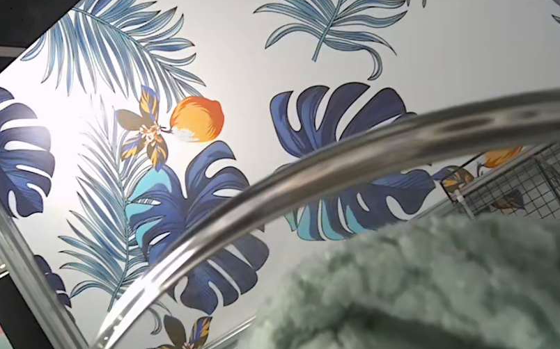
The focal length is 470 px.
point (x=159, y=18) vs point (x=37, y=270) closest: point (x=159, y=18)
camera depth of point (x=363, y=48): 649 mm
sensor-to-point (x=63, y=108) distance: 761 mm
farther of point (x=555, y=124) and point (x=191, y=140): point (x=191, y=140)
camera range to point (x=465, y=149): 64 mm
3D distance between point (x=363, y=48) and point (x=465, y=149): 615 mm
